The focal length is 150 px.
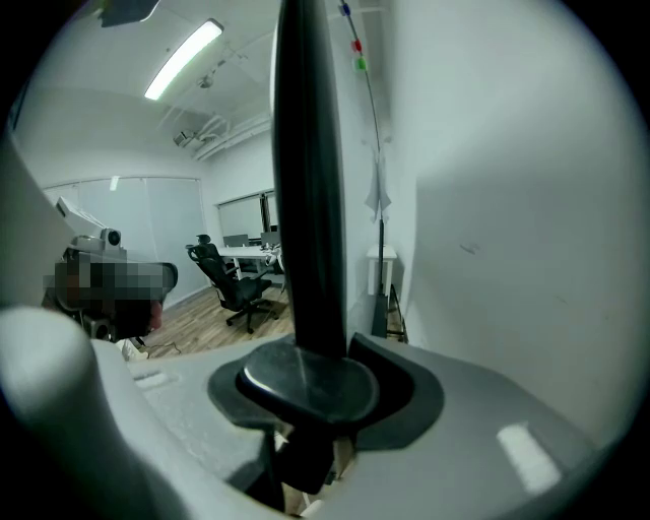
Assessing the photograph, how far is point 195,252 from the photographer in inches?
46.30

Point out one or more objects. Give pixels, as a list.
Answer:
- dark frame bar [304,184]

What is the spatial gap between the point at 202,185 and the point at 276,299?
2742mm

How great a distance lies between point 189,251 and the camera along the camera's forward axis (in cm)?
114.6

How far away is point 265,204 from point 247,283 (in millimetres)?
1444

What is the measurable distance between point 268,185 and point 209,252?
160.4 cm

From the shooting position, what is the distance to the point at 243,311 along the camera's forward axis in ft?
5.978

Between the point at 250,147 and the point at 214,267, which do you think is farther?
the point at 250,147

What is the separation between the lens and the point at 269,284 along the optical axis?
74.68 inches

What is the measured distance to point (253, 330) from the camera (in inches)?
64.11

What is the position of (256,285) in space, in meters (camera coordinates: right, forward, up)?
(-0.872, 1.689, -0.284)

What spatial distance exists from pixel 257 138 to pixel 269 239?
1.810 m

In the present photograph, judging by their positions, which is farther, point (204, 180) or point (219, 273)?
point (204, 180)

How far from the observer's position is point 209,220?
2.636 meters

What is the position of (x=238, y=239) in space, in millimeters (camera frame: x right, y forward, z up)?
(-1774, 2663, 439)

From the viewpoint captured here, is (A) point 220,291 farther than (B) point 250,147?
No

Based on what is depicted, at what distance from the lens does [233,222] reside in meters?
2.649

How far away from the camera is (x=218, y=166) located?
2299 millimetres
